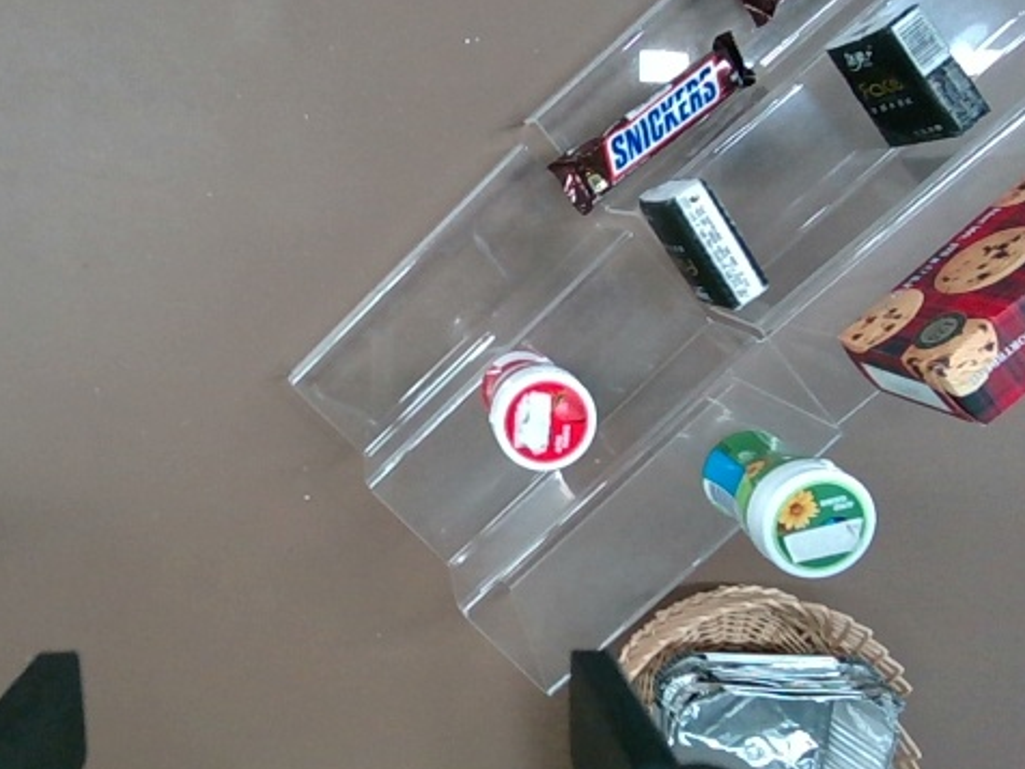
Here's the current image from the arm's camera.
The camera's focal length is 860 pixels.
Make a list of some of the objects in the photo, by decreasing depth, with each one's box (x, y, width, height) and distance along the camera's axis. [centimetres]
1. clear plastic bin: [366, 235, 383, 323]; 60.3 cm
2. clear plastic bin: [291, 146, 338, 302]; 59.5 cm
3. clear plastic bin: [450, 345, 390, 346]; 53.5 cm
4. brown chocolate bar: [549, 32, 205, 183]; 50.3 cm
5. small black box: [640, 179, 129, 131]; 41.8 cm
6. white red-labeled jar: [482, 349, 117, 123]; 41.3 cm
7. white green-lidded jar: [704, 431, 172, 146]; 37.0 cm

